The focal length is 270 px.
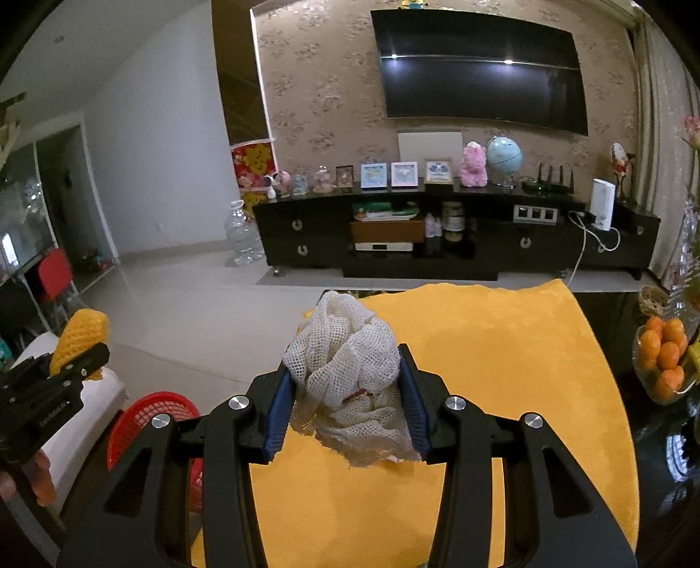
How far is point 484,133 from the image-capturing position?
119.9 centimetres

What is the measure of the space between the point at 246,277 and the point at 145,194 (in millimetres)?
1650

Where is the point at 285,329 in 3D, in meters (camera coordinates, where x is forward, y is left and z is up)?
(1.109, 0.262, -0.178)

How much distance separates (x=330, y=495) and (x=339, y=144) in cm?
162.9

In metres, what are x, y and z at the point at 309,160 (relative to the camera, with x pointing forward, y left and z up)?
(1.542, 0.244, 0.793)

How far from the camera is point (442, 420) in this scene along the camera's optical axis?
7.0 cm

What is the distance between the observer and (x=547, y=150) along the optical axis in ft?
3.672

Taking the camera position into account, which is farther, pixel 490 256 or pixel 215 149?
pixel 215 149

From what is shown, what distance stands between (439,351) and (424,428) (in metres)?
0.347

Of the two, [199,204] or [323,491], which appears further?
[199,204]

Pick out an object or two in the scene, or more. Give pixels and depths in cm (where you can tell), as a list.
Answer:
- yellow-orange tablecloth [502,372]: 33.1 cm
- crumpled white mesh net [345,349]
- long black TV cabinet [419,266]: 126.0 cm
- dark flat television [481,74]: 93.0 cm
- blue globe [503,155]: 97.9 cm

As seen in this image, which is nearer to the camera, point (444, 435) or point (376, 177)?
point (444, 435)

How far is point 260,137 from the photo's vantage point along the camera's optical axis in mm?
1484

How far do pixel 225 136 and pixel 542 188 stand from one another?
6.469ft

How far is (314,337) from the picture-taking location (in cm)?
10.4

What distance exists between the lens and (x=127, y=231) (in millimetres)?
2294

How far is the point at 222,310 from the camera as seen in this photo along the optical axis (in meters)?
1.295

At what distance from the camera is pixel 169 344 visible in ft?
3.624
